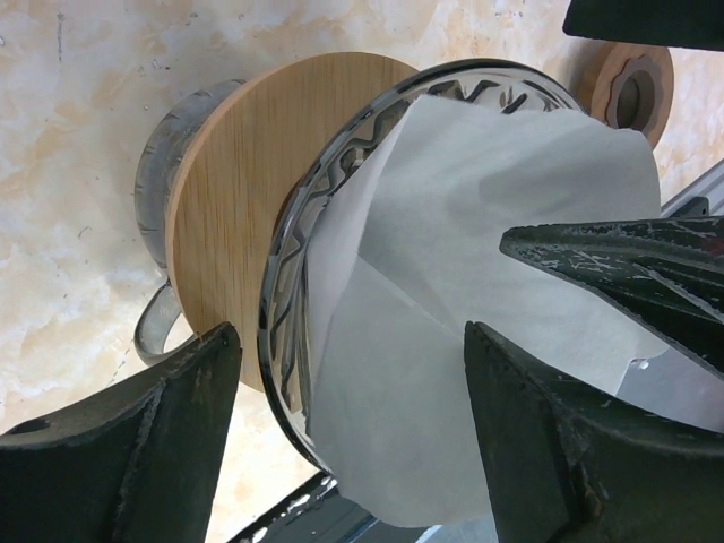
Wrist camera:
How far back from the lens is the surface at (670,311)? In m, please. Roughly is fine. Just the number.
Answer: 0.13
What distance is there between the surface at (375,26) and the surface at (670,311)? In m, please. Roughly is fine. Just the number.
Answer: 0.21
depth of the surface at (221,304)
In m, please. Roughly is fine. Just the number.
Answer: 0.15
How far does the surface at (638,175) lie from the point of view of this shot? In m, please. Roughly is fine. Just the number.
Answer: 0.13
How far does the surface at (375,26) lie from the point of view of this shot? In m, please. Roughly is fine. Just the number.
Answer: 0.27
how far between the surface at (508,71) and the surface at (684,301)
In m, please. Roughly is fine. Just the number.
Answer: 0.07
